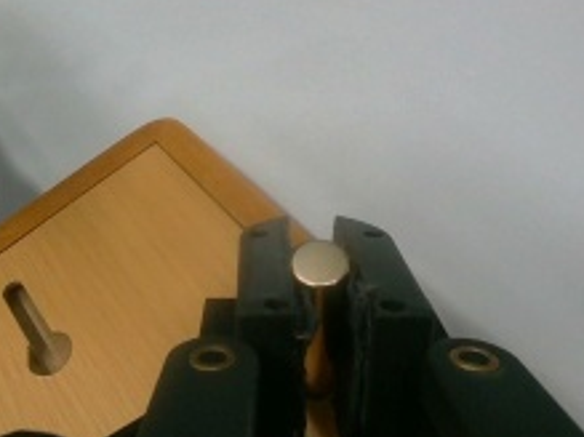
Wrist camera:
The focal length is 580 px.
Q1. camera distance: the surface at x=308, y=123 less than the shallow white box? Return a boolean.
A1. Not in frame.

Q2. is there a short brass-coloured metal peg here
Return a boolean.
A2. True

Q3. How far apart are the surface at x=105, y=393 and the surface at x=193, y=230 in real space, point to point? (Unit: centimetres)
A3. 4.1 centimetres.

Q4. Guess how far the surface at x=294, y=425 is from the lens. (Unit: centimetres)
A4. 7.9 centimetres.

